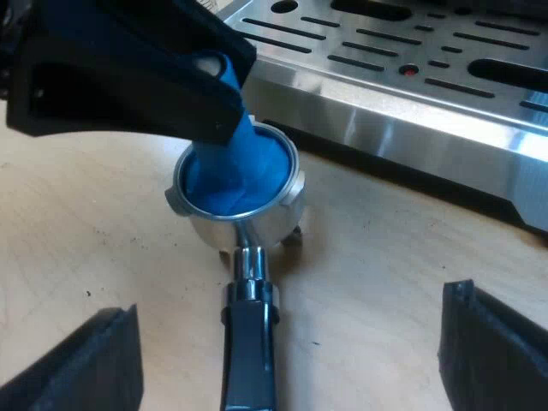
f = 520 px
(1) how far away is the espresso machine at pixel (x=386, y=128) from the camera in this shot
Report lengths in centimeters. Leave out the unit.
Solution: 27.4
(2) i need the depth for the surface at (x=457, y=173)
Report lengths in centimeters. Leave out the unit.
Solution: 26.2
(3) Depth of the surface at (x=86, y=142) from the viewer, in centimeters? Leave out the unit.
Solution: 38.5
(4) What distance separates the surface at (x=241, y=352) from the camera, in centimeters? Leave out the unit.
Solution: 21.4
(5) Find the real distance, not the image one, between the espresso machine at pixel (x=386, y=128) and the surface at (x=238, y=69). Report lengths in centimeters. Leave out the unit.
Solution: 8.9
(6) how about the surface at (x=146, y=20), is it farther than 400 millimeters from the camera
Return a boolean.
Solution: False
